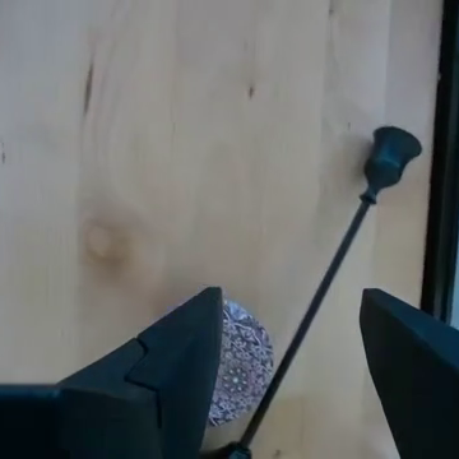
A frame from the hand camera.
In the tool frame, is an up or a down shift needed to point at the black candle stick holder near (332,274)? Go down.
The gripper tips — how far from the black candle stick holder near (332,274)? It's 14.6 centimeters.
